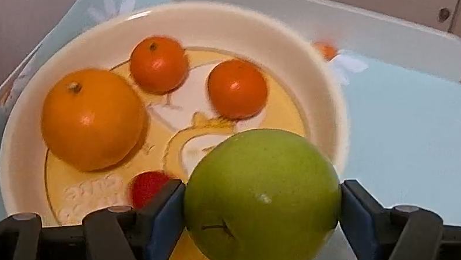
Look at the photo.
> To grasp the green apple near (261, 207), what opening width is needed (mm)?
about 47 millimeters
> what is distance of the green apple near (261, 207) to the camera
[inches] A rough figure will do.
about 5 inches
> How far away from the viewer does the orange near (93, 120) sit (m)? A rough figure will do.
about 0.22 meters
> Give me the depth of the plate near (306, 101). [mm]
about 262 millimeters
